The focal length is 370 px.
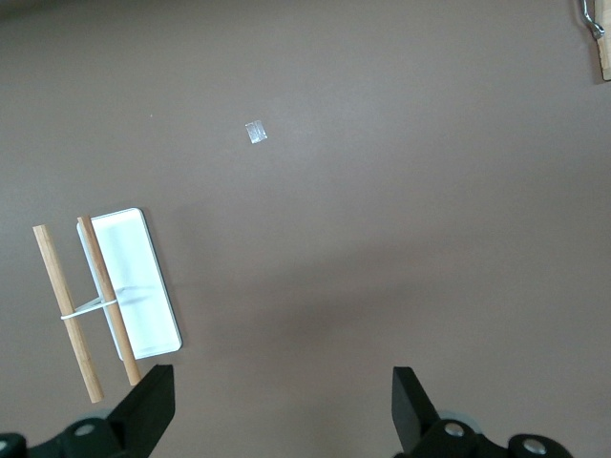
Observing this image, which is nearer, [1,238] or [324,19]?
[324,19]

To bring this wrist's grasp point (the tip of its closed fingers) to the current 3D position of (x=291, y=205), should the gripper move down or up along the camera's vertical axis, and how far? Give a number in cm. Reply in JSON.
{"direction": "up", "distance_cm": 10.5}

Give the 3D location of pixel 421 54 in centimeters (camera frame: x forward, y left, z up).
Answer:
(53.9, -16.6, 26.1)

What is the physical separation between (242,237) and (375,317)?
24.7 centimetres

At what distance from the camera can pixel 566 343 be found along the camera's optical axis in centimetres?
58.8

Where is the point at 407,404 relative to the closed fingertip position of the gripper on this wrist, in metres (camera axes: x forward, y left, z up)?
(-0.039, -0.044, 0.004)

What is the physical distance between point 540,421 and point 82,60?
3.030 feet

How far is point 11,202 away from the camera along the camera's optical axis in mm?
582

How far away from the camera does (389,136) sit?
0.554m

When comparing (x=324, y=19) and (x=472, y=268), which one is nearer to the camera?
(x=324, y=19)

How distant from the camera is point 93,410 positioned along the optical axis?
624 millimetres

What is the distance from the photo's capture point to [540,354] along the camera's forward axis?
59.1 centimetres

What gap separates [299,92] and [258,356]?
421 millimetres

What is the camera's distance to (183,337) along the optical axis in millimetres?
603

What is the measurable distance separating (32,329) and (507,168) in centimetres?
80.3

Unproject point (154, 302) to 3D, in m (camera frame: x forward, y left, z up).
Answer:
(0.589, 0.246, -0.111)

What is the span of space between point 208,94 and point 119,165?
17.6cm

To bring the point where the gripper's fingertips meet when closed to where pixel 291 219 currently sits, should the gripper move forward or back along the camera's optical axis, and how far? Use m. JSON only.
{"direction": "forward", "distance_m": 0.410}

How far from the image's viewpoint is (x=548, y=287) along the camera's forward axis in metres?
0.577

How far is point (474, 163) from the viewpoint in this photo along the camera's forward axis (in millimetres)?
556

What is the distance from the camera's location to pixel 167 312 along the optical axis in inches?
23.22

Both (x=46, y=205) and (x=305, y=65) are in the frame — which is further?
(x=46, y=205)

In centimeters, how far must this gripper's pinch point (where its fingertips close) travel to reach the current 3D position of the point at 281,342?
45.2

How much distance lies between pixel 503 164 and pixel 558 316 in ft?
0.849

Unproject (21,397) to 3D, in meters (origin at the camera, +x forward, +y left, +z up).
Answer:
(0.626, 0.489, -0.280)
